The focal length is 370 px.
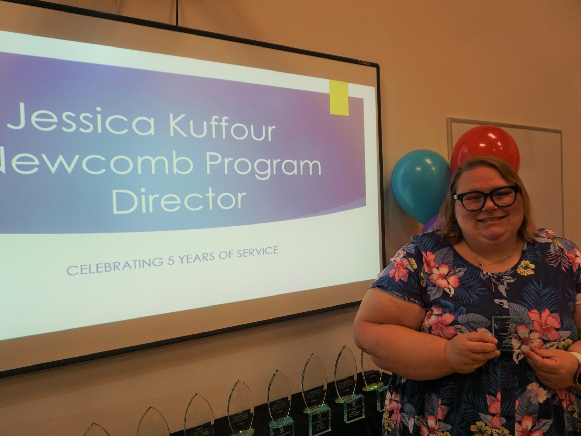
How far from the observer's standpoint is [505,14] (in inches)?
111

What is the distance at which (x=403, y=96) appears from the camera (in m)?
2.33

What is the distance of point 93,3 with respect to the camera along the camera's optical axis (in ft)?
4.85

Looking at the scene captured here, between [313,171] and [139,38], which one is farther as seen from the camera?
[313,171]

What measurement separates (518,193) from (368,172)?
91 centimetres

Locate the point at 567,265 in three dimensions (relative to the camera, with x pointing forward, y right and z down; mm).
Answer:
(1288, 943, 162)

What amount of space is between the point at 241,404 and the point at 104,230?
2.95ft

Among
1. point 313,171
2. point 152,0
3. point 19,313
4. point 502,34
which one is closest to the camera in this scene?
point 19,313

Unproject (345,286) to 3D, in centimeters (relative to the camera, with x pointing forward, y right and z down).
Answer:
(205, 30, 38)

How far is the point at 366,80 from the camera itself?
212 centimetres

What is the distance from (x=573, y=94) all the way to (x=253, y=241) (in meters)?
3.23

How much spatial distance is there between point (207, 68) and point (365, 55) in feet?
3.27

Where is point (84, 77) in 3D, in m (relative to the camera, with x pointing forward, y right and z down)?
(1.40, -0.77, -0.53)

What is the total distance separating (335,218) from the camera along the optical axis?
6.57ft

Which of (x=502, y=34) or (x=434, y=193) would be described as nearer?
(x=434, y=193)

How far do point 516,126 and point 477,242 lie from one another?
2.01 meters

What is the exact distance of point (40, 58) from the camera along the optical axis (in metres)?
1.33

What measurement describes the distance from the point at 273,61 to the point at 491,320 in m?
1.45

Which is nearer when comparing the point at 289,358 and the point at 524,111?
the point at 289,358

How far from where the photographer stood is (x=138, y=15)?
156cm

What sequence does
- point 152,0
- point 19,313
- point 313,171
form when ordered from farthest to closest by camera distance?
1. point 313,171
2. point 152,0
3. point 19,313

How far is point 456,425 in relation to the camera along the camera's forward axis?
1.20 m

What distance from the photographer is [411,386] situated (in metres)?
1.30
